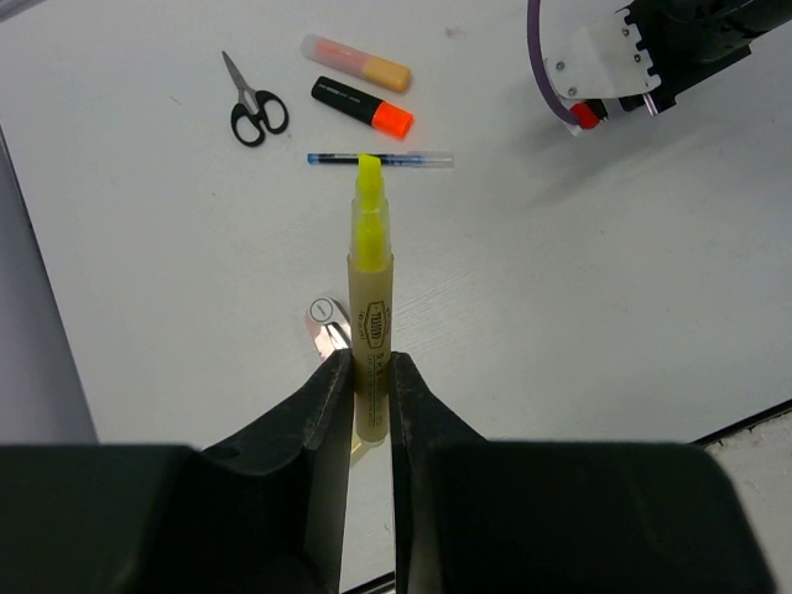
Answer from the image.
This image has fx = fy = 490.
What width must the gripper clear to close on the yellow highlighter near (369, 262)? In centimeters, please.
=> approximately 1.0 cm
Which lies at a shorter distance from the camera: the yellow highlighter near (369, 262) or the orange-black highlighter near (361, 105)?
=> the yellow highlighter
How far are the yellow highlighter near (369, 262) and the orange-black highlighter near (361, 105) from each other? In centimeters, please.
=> approximately 39.8 cm
